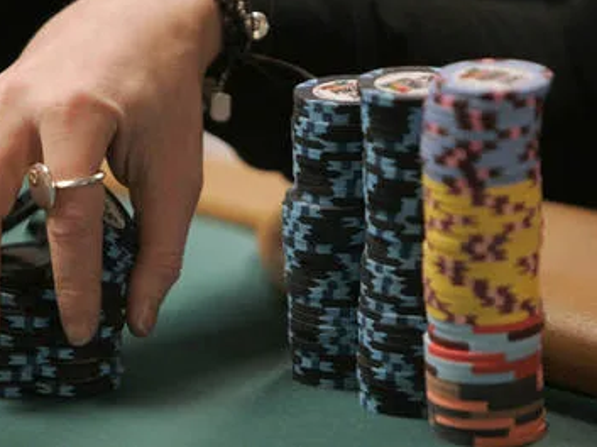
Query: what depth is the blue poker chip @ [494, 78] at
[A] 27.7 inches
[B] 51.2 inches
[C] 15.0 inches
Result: A
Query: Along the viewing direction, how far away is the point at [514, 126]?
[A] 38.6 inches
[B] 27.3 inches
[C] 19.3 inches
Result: B
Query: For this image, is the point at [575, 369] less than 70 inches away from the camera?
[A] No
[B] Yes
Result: B
